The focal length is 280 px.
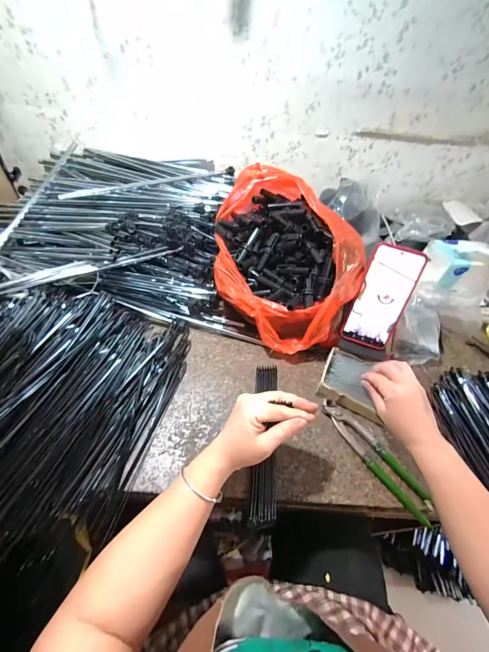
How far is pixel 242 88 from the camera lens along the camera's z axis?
567 millimetres

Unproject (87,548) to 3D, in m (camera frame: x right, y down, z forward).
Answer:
(-0.188, 0.267, 0.340)

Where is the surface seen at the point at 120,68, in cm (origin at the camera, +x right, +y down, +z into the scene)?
(-24.0, -49.7, 54.7)

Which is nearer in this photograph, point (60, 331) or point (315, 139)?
point (60, 331)

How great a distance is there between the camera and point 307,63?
53.3cm

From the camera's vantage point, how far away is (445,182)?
697mm

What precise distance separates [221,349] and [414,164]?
0.629m

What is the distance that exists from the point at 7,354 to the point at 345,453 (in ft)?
1.698

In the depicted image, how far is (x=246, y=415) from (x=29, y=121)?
30.80 inches

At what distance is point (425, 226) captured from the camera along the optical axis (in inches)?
24.60

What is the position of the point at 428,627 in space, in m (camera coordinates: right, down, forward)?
(0.550, 0.904, 0.848)

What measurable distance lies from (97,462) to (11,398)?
0.486ft

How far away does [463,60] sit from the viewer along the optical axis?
52.2 cm

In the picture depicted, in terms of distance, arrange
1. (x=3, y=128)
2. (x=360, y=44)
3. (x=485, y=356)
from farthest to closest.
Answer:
(x=3, y=128) → (x=485, y=356) → (x=360, y=44)

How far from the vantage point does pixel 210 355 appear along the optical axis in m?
0.518

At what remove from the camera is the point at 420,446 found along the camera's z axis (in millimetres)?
353

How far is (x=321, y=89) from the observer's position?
56.1 cm

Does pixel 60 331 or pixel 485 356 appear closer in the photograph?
pixel 60 331

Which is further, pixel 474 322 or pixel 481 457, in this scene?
pixel 474 322

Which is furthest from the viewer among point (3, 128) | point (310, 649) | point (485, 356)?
point (3, 128)

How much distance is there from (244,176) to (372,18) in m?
0.340

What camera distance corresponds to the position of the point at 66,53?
527 millimetres

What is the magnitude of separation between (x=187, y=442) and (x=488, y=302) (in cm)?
71.9
